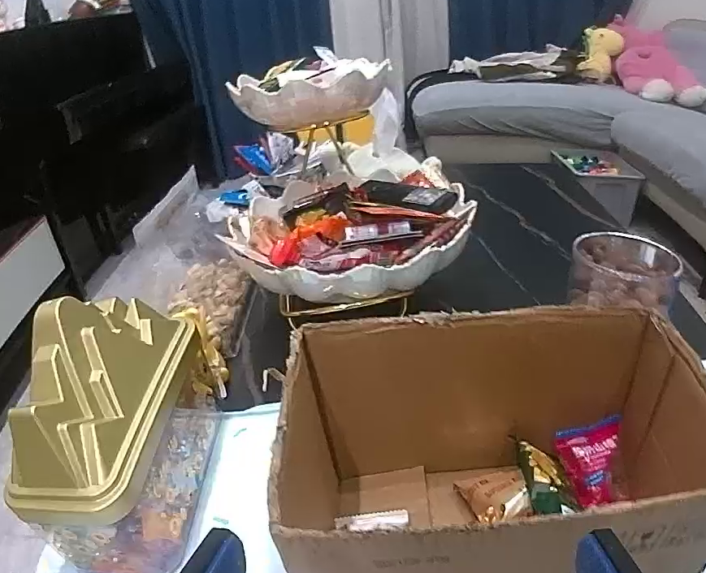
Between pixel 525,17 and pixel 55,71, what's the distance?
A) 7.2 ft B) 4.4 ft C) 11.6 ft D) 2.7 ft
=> A)
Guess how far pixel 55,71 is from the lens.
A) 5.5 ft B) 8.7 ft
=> A)
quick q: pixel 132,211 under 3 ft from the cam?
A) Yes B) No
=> B)
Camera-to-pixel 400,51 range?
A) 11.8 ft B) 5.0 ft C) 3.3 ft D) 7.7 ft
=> D)
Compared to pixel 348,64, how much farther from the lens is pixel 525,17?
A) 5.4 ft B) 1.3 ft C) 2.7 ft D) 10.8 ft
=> A)
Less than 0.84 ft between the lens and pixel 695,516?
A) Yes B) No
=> A)
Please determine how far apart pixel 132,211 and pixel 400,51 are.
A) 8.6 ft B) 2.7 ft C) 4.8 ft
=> C)
